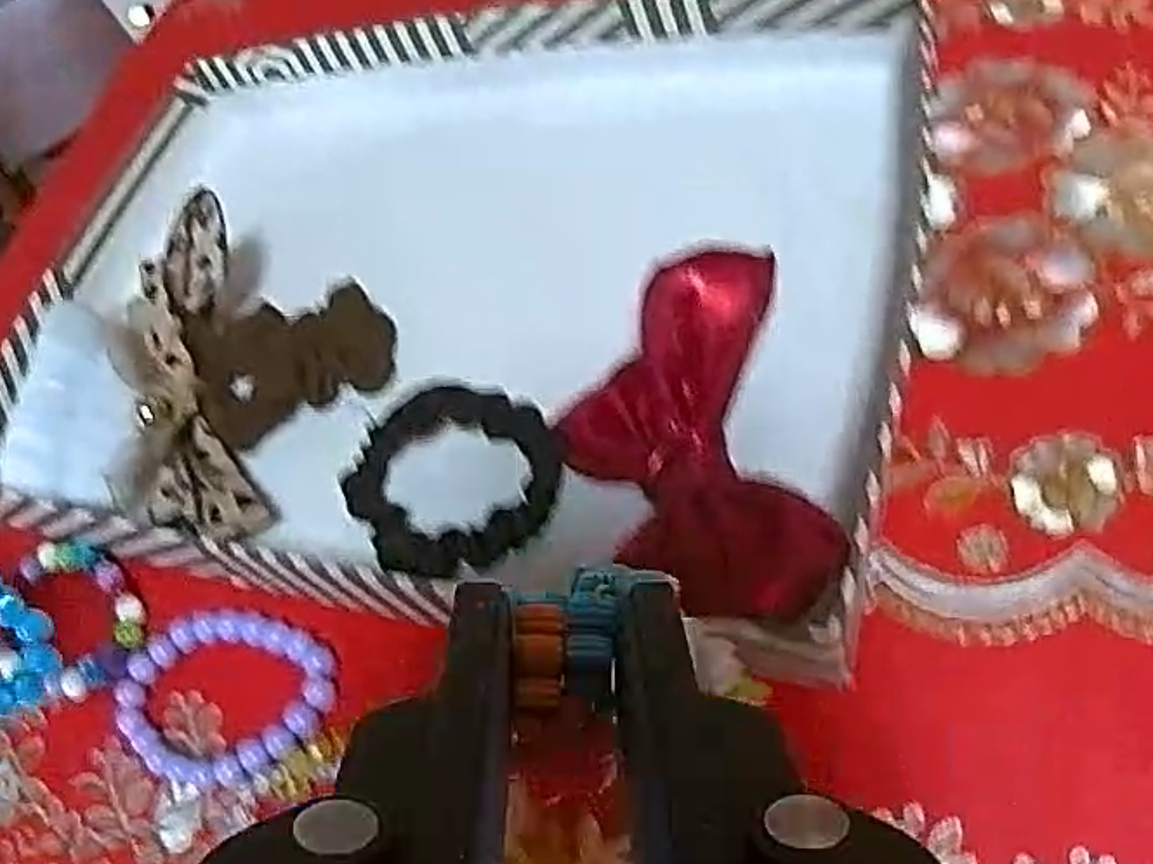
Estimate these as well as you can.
To get the brown scrunchie at 264,361 out of the picture by the shortest sideways route, do I slide it right or left?
Left.
If the red bow and the brown scrunchie at 264,361 swapped places, would the red bow look bigger to the camera afterward?
No.
Horizontally in the camera view, the space between the brown scrunchie at 264,361 and the black scrunchie at 438,410 lies on which side of the black scrunchie at 438,410, left or right?
Left.
If you spun the picture half a turn, which of the red bow or the brown scrunchie at 264,361 would sit higher in the frame?
The red bow.
To move the view from the black scrunchie at 438,410 over to the red bow, should the frame pan left or right?
Right.
If the photo were rotated 90 degrees clockwise, which would be further right: the brown scrunchie at 264,361 or the red bow?
The brown scrunchie.
